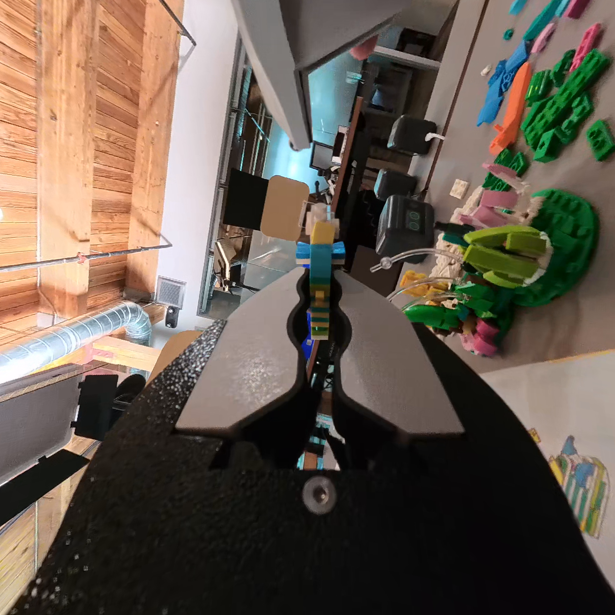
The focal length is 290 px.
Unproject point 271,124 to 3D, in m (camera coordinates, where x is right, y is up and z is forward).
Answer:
(-0.452, 2.333, 3.561)

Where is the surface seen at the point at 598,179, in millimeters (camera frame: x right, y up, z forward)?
(145, 64, 136)

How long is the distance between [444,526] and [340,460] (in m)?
0.323

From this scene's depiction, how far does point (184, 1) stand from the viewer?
3.157 metres

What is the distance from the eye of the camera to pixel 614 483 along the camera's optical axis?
0.104m

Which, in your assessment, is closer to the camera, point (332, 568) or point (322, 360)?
point (332, 568)

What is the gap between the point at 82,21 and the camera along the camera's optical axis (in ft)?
7.261

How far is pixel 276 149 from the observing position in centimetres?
360.1

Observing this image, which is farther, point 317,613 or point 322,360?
point 322,360

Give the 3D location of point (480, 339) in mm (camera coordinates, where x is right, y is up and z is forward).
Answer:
(111, -20, 181)

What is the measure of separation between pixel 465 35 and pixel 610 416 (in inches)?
21.19

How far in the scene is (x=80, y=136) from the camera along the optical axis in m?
2.458

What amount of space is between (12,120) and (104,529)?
350.3 cm

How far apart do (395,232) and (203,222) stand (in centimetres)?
400.9

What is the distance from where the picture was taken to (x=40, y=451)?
67.4cm

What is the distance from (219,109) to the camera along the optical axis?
3.479m

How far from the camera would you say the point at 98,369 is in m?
3.048

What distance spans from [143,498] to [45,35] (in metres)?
3.713

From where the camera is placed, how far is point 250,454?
2.37 inches

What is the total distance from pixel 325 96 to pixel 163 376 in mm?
4213
